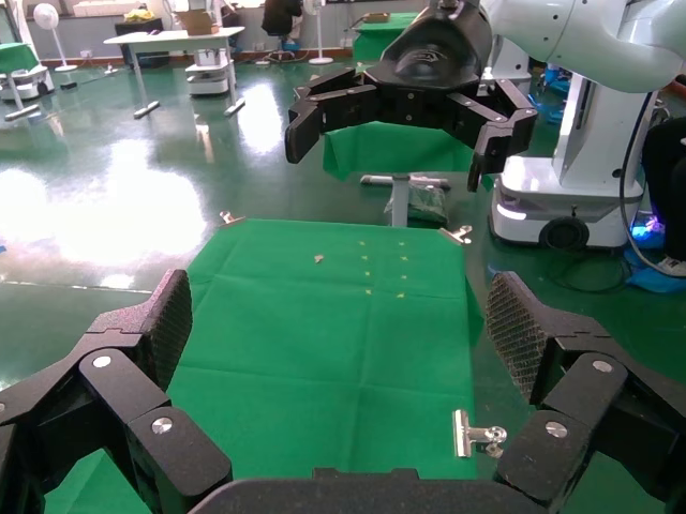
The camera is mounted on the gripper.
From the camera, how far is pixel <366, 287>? Approximately 89.8 centimeters
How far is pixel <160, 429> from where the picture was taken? Approximately 8.5 centimeters
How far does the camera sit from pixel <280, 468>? Approximately 58.2 centimeters
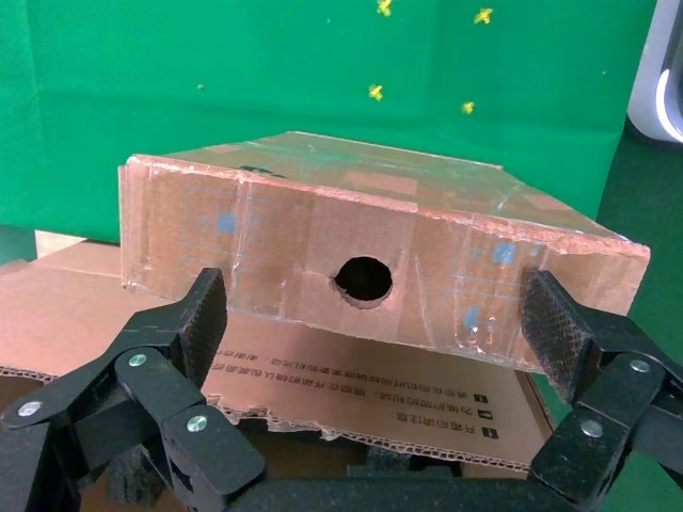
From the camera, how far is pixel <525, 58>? Approximately 35.4 centimeters
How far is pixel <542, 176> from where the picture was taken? Approximately 38.2 centimeters
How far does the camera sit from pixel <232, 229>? Approximately 16.7 centimeters
